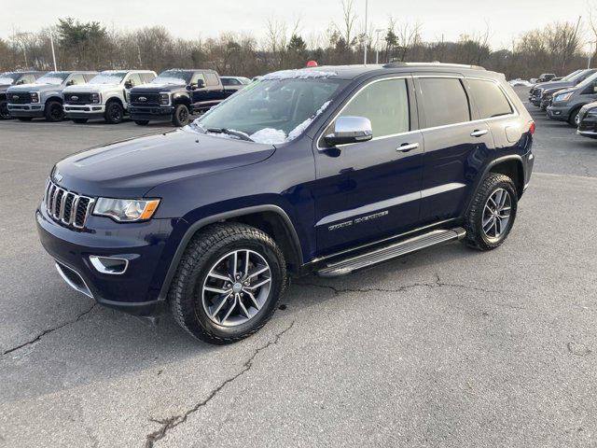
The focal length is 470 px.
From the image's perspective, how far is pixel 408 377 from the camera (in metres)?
2.86

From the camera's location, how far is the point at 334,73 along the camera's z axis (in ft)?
12.9

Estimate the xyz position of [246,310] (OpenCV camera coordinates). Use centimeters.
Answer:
(-36, 61, 330)

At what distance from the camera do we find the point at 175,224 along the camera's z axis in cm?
281

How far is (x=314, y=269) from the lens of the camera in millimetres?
3555

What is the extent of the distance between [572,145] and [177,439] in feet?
40.7

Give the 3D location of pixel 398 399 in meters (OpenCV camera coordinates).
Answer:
(0.57, 0.99, 2.67)

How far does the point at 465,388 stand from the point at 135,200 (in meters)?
2.23

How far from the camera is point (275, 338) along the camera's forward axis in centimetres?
332

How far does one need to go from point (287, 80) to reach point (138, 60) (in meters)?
46.3

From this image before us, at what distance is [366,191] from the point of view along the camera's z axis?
3625 mm

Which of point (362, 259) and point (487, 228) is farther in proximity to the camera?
point (487, 228)

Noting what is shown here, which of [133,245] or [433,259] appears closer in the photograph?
[133,245]

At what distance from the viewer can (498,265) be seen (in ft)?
14.9

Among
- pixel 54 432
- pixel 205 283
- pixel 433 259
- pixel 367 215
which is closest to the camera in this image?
pixel 54 432

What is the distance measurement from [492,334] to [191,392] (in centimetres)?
209

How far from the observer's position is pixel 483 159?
14.9ft

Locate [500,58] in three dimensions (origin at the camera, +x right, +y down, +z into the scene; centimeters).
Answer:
(2345, -1923, 5469)

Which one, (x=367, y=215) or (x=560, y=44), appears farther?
(x=560, y=44)

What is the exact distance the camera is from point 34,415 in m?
2.53

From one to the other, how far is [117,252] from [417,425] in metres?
1.93

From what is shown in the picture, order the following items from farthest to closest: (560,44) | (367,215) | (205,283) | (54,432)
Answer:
(560,44), (367,215), (205,283), (54,432)

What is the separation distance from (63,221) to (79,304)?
969mm
